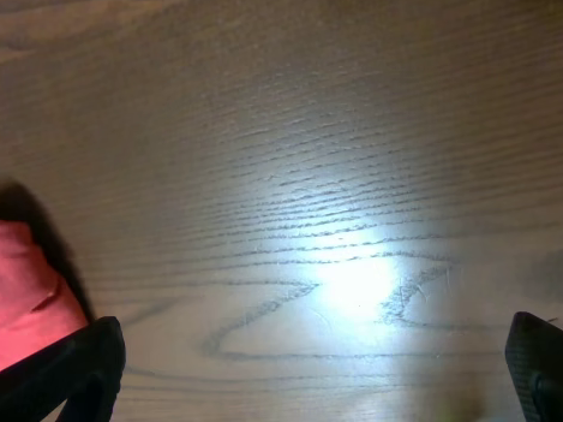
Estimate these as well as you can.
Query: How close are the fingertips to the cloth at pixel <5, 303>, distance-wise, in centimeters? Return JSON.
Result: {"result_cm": 26.1}
